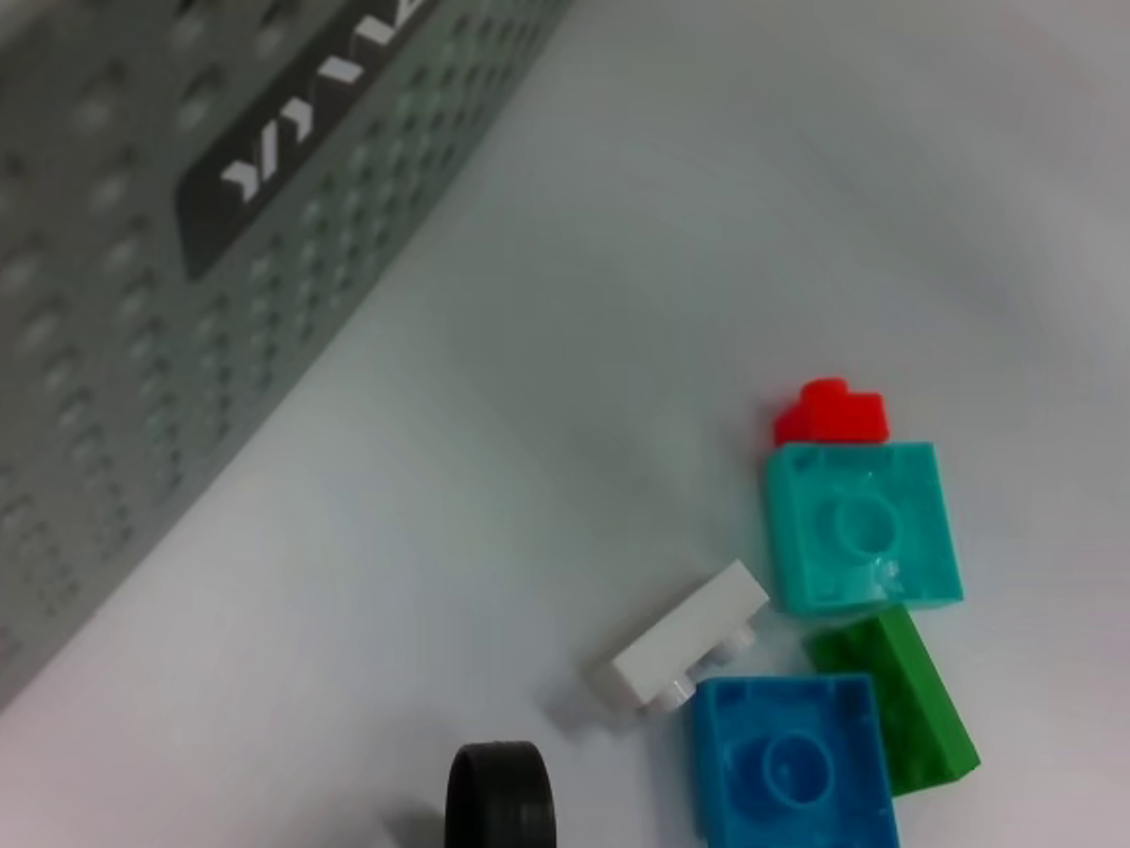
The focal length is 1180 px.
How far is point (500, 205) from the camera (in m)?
0.237
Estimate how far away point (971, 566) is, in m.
0.237
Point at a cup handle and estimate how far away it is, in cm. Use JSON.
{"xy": [504, 831], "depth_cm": 16.1}
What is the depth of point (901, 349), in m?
0.249
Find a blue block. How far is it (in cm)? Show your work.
Position in the image: (794, 769)
Opposite edges: (691, 778), (885, 759)
Apparent size = sqrt((885 - 691)**2 + (778 - 759)**2) = 195 px
Actual size ~ 3.4 cm
Distance = focal length * actual size / apparent size = 1180 * 3.4 / 195 = 20.6 cm
